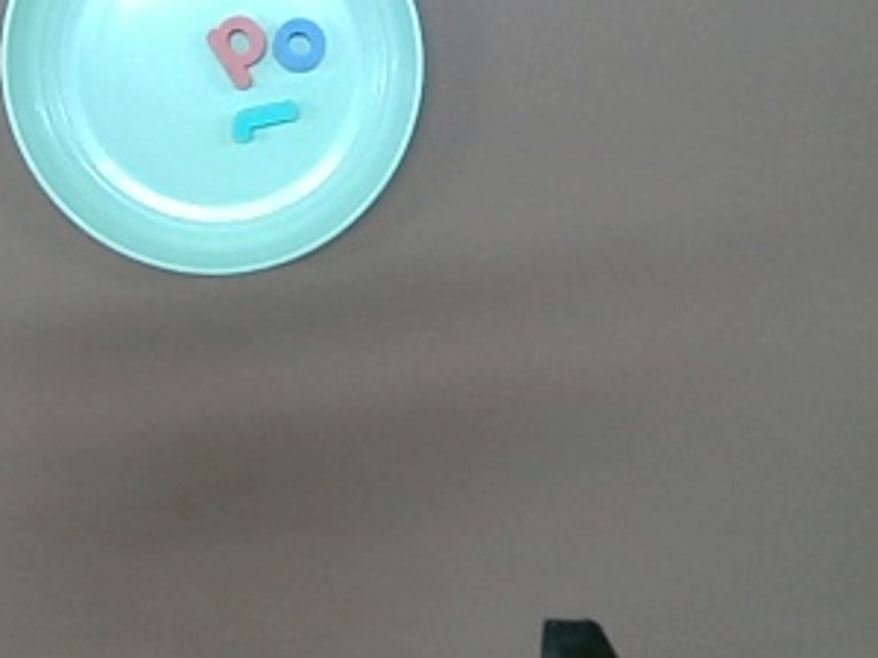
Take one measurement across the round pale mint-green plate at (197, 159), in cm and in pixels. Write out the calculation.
True span ≈ 19.8 cm
Edge pixels: (1, 62), (422, 62)
Apparent span = 422 − 1 = 421 px
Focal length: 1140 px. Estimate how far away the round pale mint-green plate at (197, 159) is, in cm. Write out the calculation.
Distance = focal length × true span ÷ apparent span = 1140 × 19.8 ÷ 421 = 53.6 cm
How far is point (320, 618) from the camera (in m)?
0.60
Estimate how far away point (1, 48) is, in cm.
55.5
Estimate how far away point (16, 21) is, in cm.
53.1
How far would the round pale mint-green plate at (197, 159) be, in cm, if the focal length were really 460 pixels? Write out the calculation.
Distance = focal length × true span ÷ apparent span = 460 × 19.8 ÷ 421 = 21.6 cm
